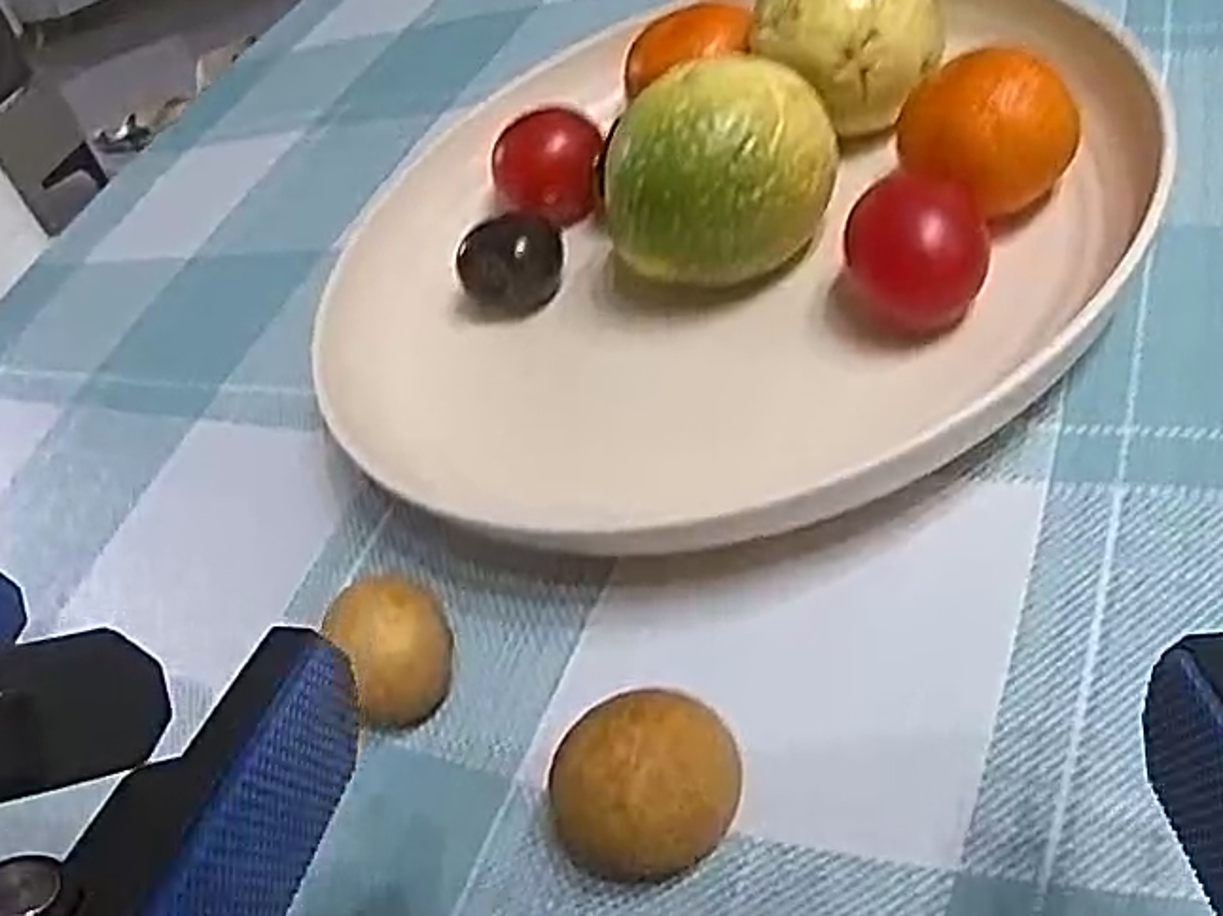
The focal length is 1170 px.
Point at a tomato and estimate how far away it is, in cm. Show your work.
Location: (911, 233)
Edge pixels: (916, 175), (916, 334)
Apparent span = 334 - 175 = 159 px
True span ≈ 3.2 cm
Distance = focal length * true span / apparent span = 1170 * 3.2 / 159 = 23.5 cm
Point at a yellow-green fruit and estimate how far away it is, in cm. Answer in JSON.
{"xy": [396, 644], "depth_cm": 20.1}
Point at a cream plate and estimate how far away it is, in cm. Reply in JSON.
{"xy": [618, 421], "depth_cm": 25.2}
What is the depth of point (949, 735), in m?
0.18
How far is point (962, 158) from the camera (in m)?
0.24
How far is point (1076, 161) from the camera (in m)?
0.27
